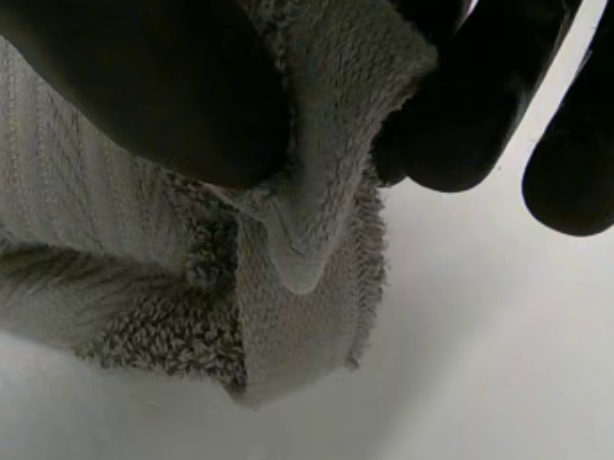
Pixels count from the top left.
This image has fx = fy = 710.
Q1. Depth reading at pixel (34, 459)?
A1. 15.0 cm

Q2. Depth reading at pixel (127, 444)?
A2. 15.9 cm

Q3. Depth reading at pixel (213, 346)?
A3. 17.0 cm

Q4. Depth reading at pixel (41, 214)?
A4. 15.3 cm

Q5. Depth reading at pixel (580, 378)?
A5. 23.5 cm

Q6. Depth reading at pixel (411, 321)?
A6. 21.6 cm

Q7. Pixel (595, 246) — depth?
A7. 27.9 cm

